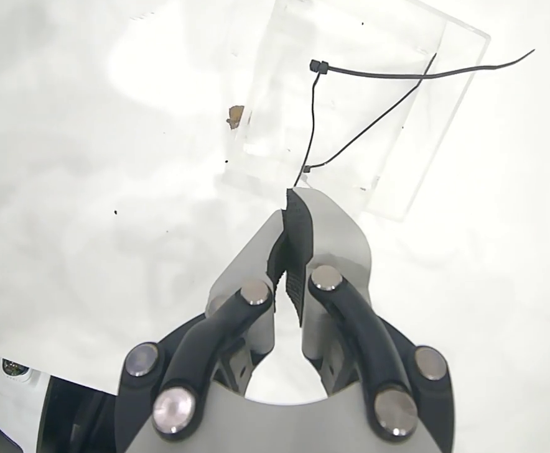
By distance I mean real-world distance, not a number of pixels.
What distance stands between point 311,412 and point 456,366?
0.251 metres

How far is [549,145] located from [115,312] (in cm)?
31.4

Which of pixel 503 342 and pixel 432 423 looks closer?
pixel 432 423

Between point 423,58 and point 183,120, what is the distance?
143 mm

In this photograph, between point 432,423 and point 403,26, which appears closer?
point 432,423

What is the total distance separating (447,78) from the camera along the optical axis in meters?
0.159

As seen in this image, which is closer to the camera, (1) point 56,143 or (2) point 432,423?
(2) point 432,423

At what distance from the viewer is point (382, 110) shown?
0.546 feet

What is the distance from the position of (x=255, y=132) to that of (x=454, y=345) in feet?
0.754

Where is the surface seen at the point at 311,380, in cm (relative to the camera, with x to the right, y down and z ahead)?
(2.8, 12.2, 24.5)

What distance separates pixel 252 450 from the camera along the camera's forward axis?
59mm

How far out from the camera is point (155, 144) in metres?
0.172

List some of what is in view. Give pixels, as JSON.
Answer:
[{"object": "clear plate", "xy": [343, 20]}]

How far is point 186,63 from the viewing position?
155 millimetres

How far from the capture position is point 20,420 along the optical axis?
529 mm

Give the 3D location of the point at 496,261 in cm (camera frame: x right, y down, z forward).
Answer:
(16.4, 2.9, 21.2)

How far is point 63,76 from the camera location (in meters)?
0.156

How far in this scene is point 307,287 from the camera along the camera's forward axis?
0.080 m
